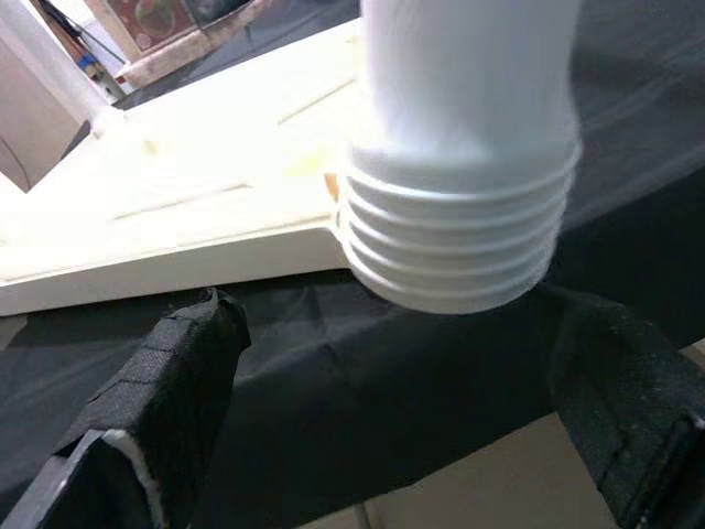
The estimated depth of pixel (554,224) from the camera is 8.4 centimetres.
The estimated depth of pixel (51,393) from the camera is 25.1 centimetres.
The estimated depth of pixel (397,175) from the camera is 7.0 centimetres.
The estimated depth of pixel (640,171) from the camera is 19.5 centimetres.
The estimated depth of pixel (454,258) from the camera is 7.7 centimetres.
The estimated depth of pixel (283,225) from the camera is 22.0 centimetres.
